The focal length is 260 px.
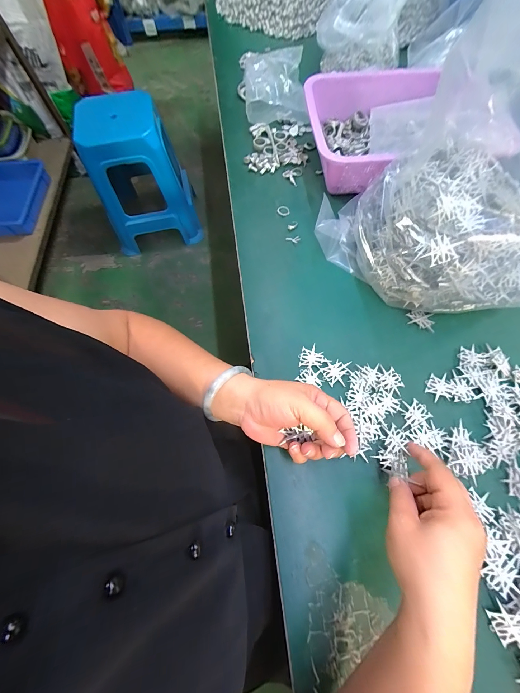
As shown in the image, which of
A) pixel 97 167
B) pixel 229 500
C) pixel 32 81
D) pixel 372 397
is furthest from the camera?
pixel 32 81

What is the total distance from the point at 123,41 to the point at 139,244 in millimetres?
1681

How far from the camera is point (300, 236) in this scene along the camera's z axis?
0.42 meters

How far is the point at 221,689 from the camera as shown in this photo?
0.16 m

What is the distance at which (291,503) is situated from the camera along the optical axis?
28.8 centimetres

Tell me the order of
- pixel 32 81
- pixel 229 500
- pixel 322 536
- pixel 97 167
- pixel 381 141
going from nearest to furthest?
pixel 229 500 → pixel 322 536 → pixel 381 141 → pixel 97 167 → pixel 32 81

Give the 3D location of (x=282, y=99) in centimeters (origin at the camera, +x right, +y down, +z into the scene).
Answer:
(4.3, -46.8, 49.7)

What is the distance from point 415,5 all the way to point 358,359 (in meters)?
0.91

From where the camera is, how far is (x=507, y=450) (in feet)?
0.97

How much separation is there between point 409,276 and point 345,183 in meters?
0.22

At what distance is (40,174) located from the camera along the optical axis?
3.804ft

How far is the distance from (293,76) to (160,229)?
0.88 meters

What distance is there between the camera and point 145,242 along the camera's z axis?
1283 millimetres

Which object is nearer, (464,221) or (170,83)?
(464,221)

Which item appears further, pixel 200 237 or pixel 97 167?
pixel 200 237

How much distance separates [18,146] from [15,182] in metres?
0.15

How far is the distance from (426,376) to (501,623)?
237mm

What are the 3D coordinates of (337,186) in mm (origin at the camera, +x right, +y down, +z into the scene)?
(127, -261, 429)

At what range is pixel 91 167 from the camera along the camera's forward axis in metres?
0.97

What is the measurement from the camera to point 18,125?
115.9 cm

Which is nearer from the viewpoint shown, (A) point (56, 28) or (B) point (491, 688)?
(B) point (491, 688)

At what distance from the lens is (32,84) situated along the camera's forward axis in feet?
3.49

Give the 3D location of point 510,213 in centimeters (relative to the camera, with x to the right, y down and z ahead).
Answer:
(27.8, -14.8, 29.2)
